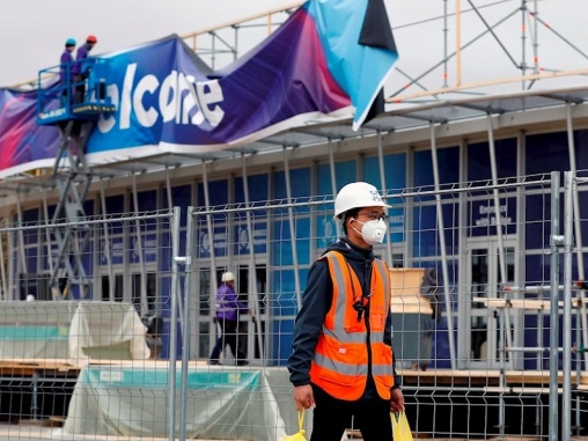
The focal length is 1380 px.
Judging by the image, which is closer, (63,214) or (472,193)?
(472,193)

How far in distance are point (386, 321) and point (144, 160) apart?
65.1ft

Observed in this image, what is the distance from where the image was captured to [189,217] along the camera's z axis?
32.3ft

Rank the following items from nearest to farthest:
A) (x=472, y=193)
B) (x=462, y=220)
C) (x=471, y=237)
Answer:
(x=462, y=220) → (x=471, y=237) → (x=472, y=193)

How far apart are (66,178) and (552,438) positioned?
73.0 feet

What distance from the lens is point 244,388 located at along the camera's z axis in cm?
1133

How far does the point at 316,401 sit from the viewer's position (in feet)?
24.5

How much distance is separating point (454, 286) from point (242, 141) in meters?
14.8

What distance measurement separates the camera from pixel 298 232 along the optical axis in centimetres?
1163

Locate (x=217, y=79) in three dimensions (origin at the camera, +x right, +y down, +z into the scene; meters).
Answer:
(-1.35, -2.48, 24.27)

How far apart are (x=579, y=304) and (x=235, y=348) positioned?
4654 millimetres

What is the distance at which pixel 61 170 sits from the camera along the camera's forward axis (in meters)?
29.0

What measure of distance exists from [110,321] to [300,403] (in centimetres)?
508

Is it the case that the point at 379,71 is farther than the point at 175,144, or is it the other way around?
the point at 175,144

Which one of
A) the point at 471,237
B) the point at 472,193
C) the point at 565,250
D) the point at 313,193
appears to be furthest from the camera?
the point at 313,193

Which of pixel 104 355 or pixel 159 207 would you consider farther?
pixel 159 207

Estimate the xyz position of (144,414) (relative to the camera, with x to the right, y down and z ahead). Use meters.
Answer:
(-1.35, 1.75, 12.43)

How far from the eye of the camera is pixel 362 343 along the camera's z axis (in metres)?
7.52

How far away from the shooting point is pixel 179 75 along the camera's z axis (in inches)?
991

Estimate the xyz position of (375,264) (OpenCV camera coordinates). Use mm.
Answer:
(458, 247, 7751)

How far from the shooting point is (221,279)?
38.7ft

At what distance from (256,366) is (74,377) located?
2.09 m

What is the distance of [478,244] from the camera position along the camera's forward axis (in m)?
12.9
